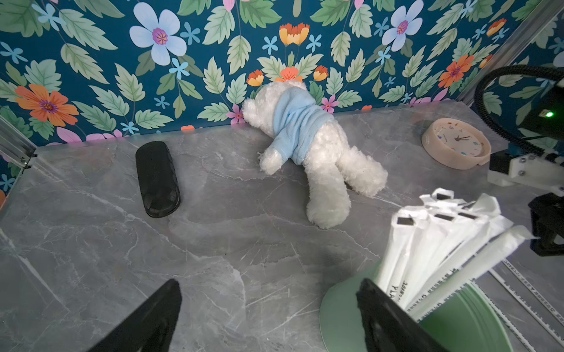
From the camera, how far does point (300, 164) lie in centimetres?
37.3

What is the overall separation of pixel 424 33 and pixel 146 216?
0.691 metres

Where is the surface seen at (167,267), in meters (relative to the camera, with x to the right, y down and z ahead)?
(-0.164, 0.132, 0.309)

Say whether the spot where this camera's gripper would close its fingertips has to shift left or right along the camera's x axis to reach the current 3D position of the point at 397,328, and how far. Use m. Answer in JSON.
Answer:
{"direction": "right", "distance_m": 0.042}

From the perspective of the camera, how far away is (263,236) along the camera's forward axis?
0.343 m

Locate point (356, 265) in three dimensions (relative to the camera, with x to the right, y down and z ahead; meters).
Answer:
(0.139, 0.137, 0.324)

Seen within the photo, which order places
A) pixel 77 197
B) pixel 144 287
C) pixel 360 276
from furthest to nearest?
pixel 77 197 → pixel 144 287 → pixel 360 276

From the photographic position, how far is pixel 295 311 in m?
0.285

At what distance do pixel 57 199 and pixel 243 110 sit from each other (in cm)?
38.0

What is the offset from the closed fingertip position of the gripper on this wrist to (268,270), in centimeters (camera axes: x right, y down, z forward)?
(-0.7, 9.0, 21.8)

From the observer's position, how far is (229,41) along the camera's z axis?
372 millimetres

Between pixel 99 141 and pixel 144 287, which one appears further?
pixel 99 141

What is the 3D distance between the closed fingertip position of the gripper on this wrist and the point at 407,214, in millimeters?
110

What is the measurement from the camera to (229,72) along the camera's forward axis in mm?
411

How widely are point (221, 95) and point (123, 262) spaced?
13.69 inches

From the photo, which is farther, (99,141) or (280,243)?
(99,141)

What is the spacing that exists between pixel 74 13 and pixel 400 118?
28.10 inches

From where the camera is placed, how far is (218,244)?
332 millimetres

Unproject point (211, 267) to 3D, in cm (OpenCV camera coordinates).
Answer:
(-9.7, 13.4, 31.2)

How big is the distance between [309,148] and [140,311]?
315 millimetres

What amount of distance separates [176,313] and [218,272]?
23.5 cm

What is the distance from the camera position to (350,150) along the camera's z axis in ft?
1.253

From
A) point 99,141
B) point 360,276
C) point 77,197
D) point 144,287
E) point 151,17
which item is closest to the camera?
point 360,276

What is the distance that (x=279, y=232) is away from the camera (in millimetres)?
348

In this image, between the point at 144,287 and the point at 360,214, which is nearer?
the point at 144,287

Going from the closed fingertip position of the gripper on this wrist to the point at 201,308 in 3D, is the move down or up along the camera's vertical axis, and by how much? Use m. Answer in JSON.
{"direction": "down", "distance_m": 0.125}

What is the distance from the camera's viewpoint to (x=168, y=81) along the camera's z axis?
398 mm
